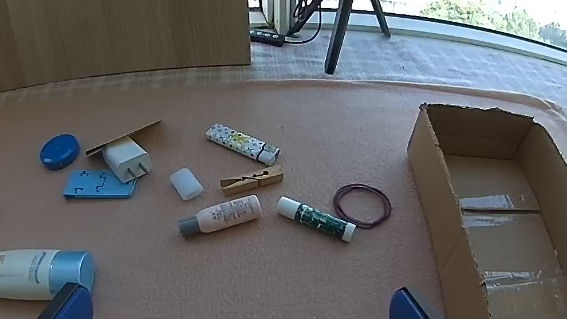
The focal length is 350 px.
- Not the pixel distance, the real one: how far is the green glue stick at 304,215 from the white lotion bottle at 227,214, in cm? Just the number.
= 6.5
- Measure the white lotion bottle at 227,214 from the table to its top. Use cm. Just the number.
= 1.9
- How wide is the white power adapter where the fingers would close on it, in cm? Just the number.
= 3.8
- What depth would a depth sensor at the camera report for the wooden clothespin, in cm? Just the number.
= 32.9
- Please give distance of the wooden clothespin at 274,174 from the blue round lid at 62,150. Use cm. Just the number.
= 24.1
